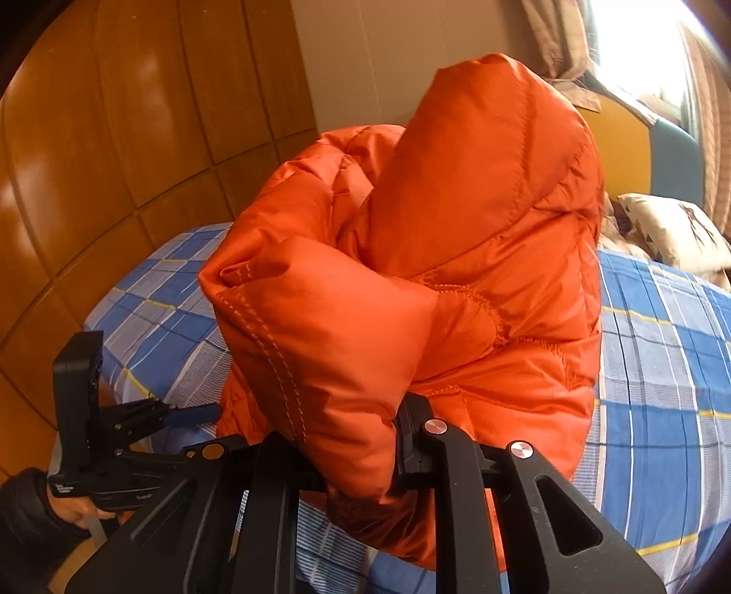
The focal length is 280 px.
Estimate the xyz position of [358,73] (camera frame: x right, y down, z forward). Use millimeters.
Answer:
(-34, -1164, 1059)

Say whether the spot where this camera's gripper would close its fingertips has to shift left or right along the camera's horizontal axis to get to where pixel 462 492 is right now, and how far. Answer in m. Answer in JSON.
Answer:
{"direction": "right", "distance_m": 0.022}

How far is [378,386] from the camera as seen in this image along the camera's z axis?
0.215ft

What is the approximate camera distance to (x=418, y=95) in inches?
40.91

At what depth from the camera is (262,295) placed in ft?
0.199

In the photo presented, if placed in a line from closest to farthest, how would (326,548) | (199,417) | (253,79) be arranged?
(326,548), (199,417), (253,79)

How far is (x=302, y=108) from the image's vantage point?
1.237 metres

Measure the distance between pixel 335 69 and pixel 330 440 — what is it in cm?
163.0

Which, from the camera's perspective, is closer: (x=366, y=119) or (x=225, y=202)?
(x=225, y=202)

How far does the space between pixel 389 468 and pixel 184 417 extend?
23.5 cm

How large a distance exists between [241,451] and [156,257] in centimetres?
87.2

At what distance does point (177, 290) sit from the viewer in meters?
0.483

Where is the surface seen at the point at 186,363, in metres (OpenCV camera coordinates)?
(-0.241, 0.077, 0.320)

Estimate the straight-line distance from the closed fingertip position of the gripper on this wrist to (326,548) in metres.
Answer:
0.147

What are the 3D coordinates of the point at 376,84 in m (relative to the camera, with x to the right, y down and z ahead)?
(0.052, -1.089, 1.074)

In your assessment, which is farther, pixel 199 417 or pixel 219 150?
pixel 219 150

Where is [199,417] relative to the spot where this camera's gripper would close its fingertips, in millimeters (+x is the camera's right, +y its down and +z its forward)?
(-157, 68, 88)

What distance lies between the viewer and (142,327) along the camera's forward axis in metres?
0.406

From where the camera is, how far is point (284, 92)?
1.088 m

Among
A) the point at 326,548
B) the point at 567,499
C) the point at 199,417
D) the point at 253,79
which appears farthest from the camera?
the point at 253,79

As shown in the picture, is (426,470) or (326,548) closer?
(426,470)

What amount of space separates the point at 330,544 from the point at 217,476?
165mm

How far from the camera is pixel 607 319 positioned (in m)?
0.263

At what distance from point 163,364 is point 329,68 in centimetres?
153.5

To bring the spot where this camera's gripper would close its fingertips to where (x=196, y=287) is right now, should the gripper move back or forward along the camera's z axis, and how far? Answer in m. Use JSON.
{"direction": "forward", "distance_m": 0.346}

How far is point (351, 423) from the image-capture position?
0.061m

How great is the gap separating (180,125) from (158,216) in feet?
1.172
